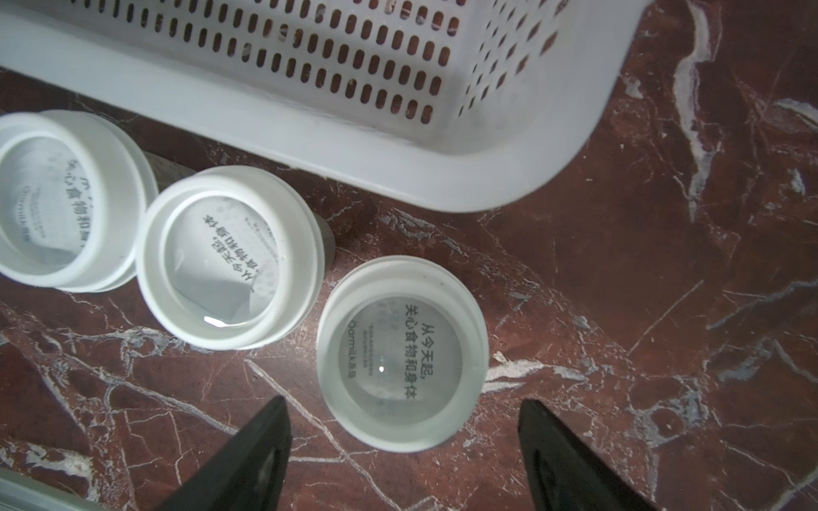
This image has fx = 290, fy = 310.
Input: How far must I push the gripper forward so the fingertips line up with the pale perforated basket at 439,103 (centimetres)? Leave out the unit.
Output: 12.6
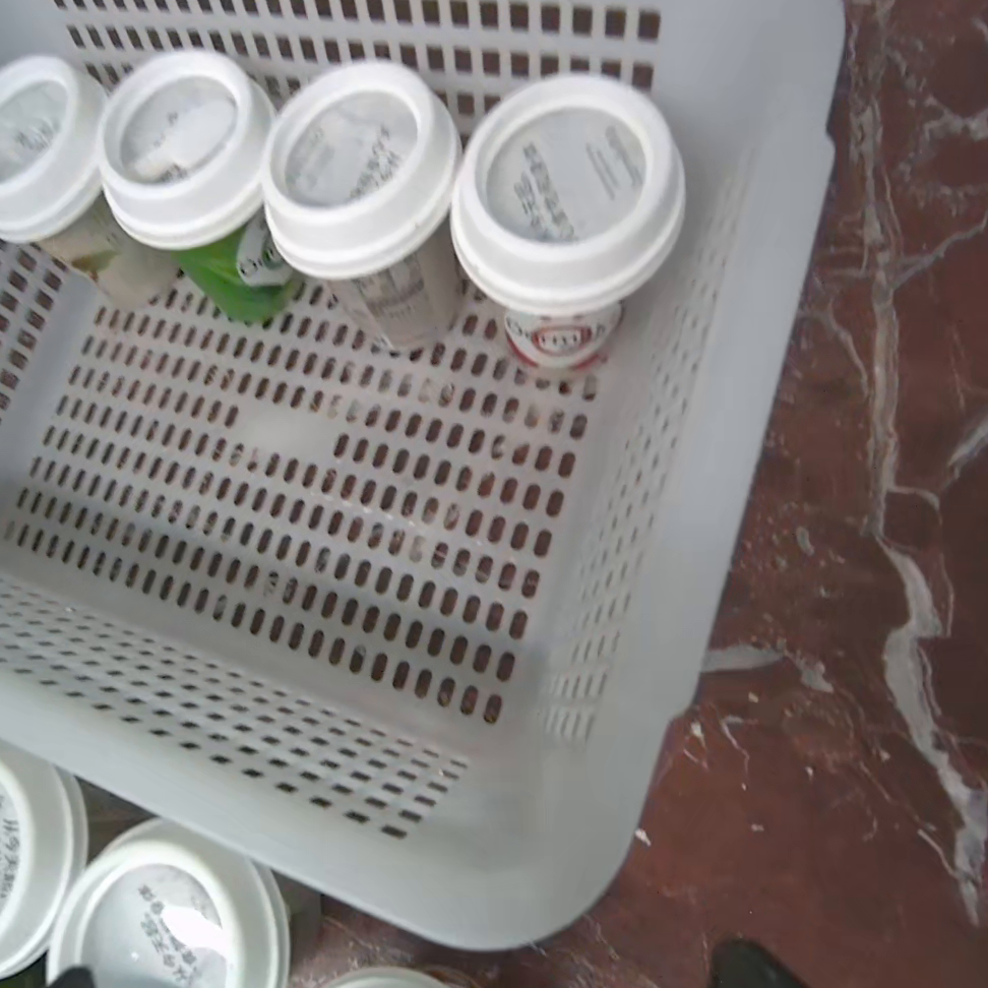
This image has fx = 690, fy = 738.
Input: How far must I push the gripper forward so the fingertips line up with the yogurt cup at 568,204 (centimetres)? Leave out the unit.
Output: 18.6
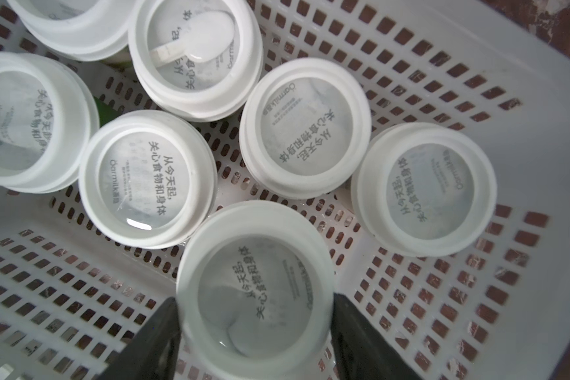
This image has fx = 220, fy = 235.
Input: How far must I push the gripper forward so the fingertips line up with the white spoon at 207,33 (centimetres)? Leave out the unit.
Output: 7.6
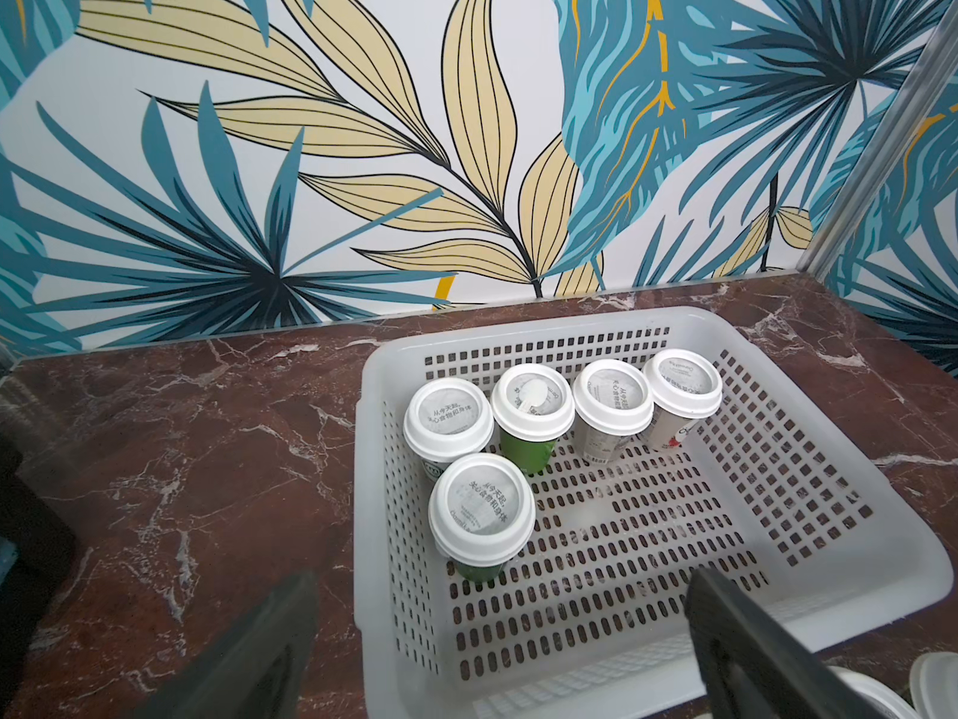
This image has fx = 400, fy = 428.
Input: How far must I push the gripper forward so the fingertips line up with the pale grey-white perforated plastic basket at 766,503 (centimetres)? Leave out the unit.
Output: 19.4
